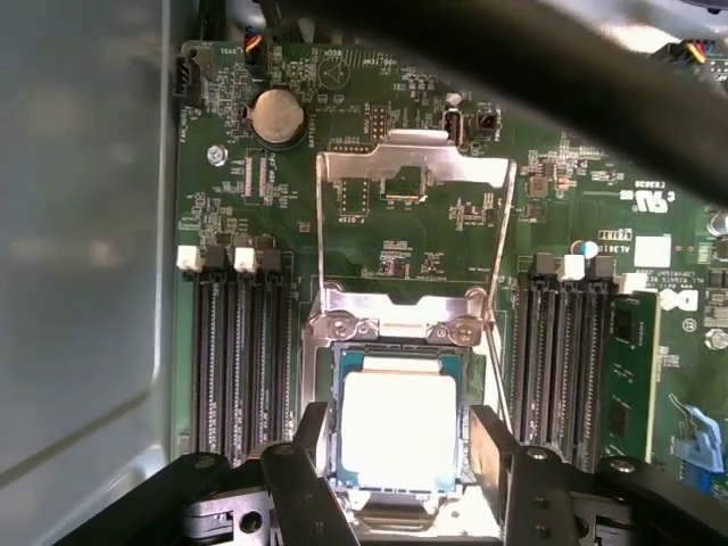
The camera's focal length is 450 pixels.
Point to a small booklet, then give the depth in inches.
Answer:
This image doesn't seem to have a small booklet in it.
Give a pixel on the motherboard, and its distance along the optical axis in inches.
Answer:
(398, 232), 7 in
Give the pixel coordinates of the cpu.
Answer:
(398, 430)
